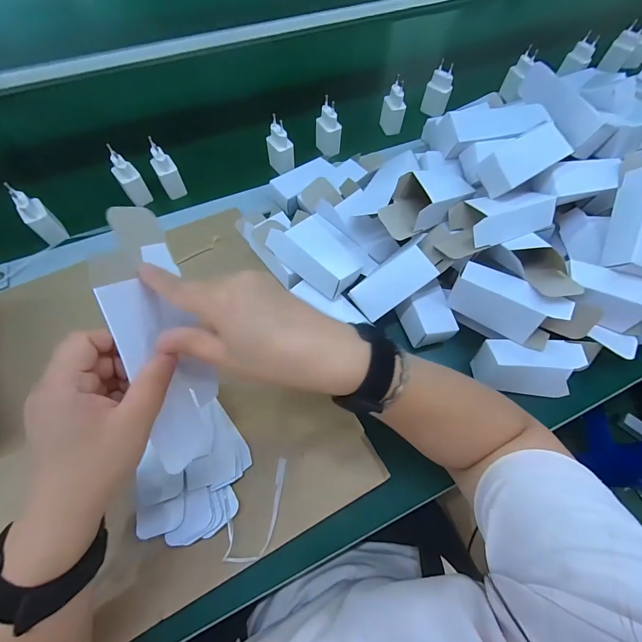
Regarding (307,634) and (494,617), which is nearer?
(494,617)

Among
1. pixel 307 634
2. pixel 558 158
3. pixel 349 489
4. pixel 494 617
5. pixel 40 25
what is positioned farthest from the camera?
pixel 40 25

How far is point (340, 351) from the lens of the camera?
0.205 meters

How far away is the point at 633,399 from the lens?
1.050 metres

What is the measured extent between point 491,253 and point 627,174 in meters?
0.156

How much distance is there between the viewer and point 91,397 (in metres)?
0.182

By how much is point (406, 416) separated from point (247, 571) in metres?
0.188

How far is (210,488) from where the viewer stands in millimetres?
297

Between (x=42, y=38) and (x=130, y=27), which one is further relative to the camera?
(x=130, y=27)

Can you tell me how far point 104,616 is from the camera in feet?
0.836

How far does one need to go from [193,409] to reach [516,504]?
22.9 cm

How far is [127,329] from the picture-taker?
20.3 cm

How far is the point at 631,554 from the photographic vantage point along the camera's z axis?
0.517 feet

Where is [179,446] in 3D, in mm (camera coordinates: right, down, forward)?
(-101, 89, 232)

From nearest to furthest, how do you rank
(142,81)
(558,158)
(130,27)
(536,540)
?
(536,540)
(558,158)
(142,81)
(130,27)

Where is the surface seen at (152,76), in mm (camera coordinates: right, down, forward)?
(-315, -458, 609)

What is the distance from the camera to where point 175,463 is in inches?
8.93

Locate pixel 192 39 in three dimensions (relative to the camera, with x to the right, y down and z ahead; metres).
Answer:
(-0.265, -0.581, 0.672)

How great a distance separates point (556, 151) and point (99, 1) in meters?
1.248

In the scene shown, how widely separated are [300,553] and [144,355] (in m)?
0.219

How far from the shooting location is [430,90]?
56.6cm

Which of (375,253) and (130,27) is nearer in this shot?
(375,253)

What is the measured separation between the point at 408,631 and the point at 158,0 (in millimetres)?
1469
